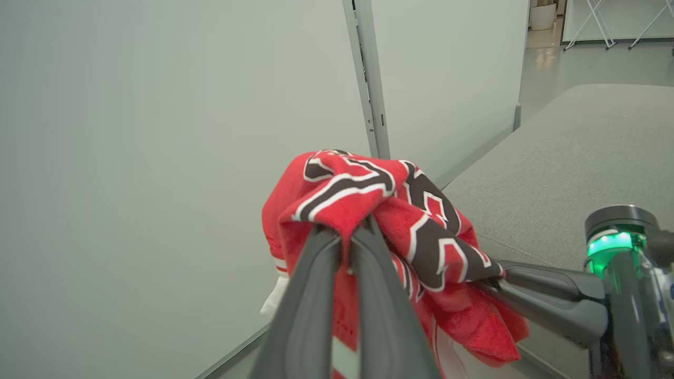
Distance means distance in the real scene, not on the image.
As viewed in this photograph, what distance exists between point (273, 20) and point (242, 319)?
0.728 metres

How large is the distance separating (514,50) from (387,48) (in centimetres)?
82.5

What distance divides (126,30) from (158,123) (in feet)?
0.487

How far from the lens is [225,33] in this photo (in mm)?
467

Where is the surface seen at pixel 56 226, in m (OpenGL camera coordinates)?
(-0.467, -0.076, -0.396)

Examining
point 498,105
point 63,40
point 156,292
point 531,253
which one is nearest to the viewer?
point 63,40

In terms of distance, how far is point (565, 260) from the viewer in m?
0.423

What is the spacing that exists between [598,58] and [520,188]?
3.556 meters

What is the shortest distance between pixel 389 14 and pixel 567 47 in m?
4.078

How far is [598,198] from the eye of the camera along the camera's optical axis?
0.487 m

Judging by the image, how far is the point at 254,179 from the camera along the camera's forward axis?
1.940 feet

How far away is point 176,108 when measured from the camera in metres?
0.456

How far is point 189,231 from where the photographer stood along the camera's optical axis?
0.533 metres

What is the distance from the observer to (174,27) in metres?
0.416

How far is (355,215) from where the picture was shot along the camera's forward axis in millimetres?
89

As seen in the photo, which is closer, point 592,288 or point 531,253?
point 592,288

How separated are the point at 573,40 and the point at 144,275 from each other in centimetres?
477.6

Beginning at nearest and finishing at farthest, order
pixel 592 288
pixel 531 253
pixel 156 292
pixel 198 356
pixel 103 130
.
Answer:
1. pixel 592 288
2. pixel 103 130
3. pixel 531 253
4. pixel 156 292
5. pixel 198 356

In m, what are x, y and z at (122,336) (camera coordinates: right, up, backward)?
(-0.449, -0.326, -0.505)

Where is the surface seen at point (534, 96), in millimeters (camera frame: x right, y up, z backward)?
(1752, 759, -2247)

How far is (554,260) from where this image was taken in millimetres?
432

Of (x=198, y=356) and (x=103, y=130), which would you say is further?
(x=198, y=356)

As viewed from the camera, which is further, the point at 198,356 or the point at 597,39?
the point at 597,39
